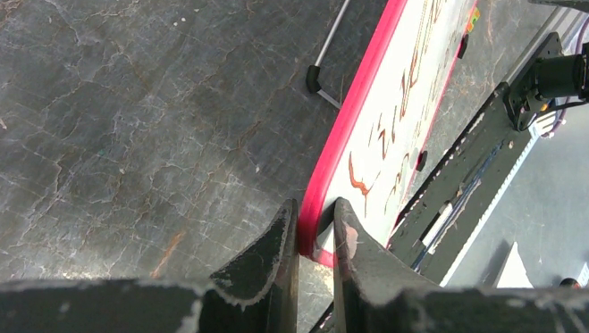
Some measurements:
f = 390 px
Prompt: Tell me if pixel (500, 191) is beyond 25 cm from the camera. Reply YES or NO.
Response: YES

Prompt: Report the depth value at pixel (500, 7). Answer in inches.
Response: 21 in

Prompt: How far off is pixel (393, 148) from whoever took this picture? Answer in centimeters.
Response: 20 cm

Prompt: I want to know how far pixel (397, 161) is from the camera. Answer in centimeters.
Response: 22 cm

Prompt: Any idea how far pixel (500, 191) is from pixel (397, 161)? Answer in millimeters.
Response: 413 mm

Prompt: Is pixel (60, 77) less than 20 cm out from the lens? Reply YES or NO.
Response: NO

